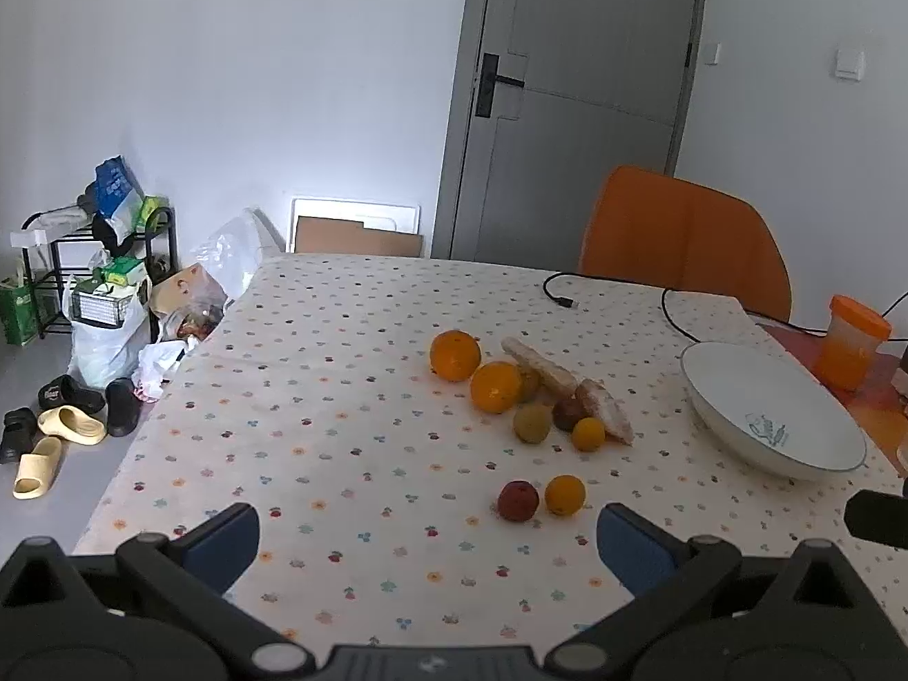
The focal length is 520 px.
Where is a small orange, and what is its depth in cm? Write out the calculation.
Position in the image: (453, 356)
Endpoints: (429, 356), (480, 356)
Apparent span = 480 - 429 = 51 px
Physical span ≈ 4.1 cm
Depth = focal length * physical span / apparent span = 520 * 4.1 / 51 = 41.8 cm
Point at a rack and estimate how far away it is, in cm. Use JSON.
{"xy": [42, 284], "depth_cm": 164.3}
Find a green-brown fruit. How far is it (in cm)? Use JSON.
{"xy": [533, 418], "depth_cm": 36.3}
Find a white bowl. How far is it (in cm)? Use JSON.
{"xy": [771, 411], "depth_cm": 44.3}
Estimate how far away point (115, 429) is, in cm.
138.0
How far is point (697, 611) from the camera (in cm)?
7.0
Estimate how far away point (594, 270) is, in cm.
82.4
